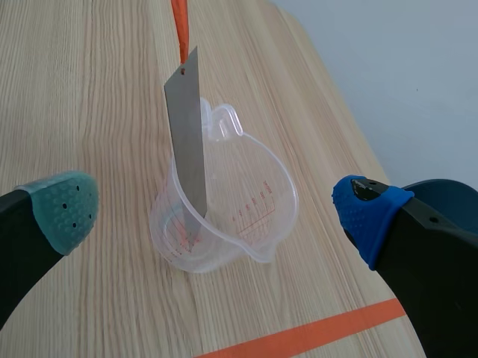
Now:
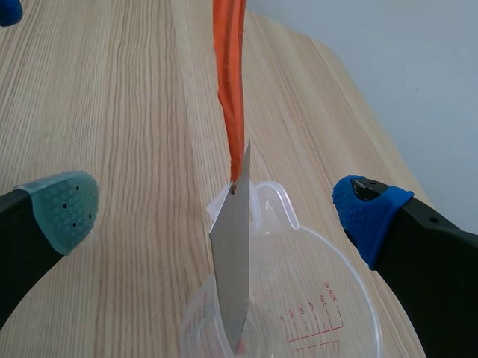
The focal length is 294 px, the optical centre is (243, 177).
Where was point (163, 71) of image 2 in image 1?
[135, 22]
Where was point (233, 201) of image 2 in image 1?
[183, 80]
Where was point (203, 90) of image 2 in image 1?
[172, 43]
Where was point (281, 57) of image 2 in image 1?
[248, 20]
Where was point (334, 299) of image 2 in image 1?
[270, 192]
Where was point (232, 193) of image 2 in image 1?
[182, 74]
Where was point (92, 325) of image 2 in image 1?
hidden
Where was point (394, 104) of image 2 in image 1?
[356, 75]
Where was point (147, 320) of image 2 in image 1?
[123, 211]
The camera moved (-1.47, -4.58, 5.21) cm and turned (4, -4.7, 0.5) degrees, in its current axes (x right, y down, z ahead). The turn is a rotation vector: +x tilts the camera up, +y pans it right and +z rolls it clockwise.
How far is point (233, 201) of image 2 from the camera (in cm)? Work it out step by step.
In image 1: (183, 80)
Lens distortion: small
Corrected for the turn = (183, 80) rotated by (-4, 4.7, -0.5) degrees = (208, 104)
Parallax in y = 104 - 201 = -97 px
Pixels from centre = 104 - 177 = -73 px
Depth = (focal length * move down - pixels from centre * move ahead) / parallax = (294 * (-4.58) - (-73) * 5.21) / (-97) = (-1346.52 - (-380.33)) / (-97) = -966.19 / (-97) = 10.0 cm
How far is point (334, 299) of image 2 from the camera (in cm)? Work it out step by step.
In image 1: (270, 192)
Lens distortion: small
Corrected for the turn = (270, 192) rotated by (-4, 4.7, -0.5) degrees = (295, 213)
Parallax in y = 213 - 299 = -86 px
Pixels from centre = 213 - 177 = 36 px
Depth = (focal length * move down - pixels from centre * move ahead) / parallax = (294 * (-4.58) - 36 * 5.21) / (-86) = (-1346.52 - 187.56) / (-86) = -1534.08 / (-86) = 17.8 cm
